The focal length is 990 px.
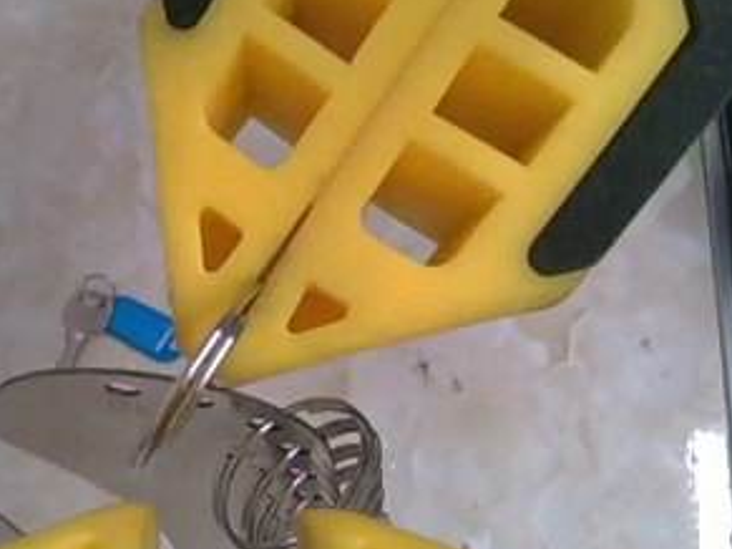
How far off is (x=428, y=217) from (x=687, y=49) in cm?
3.1

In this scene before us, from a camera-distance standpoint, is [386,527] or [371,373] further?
[371,373]

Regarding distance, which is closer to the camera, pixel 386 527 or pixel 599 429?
pixel 386 527

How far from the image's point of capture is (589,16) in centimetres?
9.9

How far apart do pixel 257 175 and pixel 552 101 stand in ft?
0.096

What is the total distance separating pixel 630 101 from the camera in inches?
3.74

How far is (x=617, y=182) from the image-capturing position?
0.097m

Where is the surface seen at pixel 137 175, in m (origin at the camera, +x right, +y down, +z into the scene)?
(-0.120, -0.052, 0.510)

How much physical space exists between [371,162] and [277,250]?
1.3 cm

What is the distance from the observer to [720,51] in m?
0.094

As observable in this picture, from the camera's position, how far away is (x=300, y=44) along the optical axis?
9.7 centimetres

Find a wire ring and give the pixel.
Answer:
[187, 394]

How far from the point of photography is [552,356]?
46.5cm

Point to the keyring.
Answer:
(247, 497)

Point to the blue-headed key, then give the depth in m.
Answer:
(139,328), 0.461 m

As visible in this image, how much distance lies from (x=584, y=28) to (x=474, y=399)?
363 mm

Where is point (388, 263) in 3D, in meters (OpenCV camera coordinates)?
(0.002, -0.001, 0.100)

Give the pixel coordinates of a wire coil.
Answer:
[305, 482]

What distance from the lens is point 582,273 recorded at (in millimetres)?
99

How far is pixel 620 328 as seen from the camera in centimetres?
47.3
